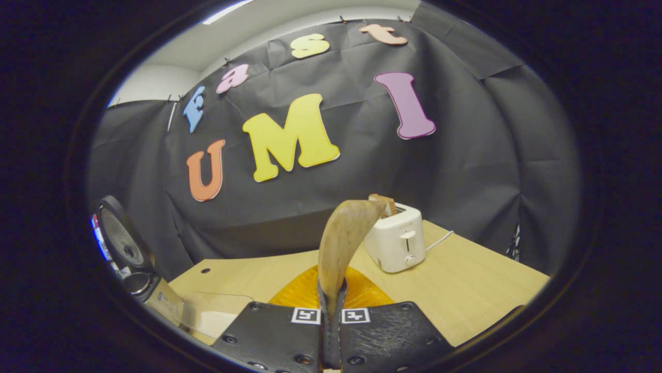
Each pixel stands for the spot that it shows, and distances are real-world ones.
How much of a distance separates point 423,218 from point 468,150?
35.6 cm

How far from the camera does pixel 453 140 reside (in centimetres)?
45.8

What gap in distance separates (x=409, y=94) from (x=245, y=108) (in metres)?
0.684

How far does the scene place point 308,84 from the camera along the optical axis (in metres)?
0.523

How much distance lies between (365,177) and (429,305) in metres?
0.453

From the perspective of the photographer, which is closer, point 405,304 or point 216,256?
point 405,304

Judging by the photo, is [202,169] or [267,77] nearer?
[267,77]

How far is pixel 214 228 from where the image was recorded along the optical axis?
0.693 metres

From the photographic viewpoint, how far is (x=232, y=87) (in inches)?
24.11

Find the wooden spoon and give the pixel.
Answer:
(344, 238)

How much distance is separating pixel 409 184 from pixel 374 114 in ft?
0.944

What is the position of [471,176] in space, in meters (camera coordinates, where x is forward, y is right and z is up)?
(0.474, 0.546, 0.105)

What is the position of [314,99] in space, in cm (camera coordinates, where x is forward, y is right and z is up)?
(52.2, -4.9, 42.3)

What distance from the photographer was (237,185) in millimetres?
644

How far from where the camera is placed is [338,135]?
527mm

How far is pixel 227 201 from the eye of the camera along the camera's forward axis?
0.661m

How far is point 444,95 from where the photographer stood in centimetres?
41.5

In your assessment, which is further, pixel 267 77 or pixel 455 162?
pixel 267 77
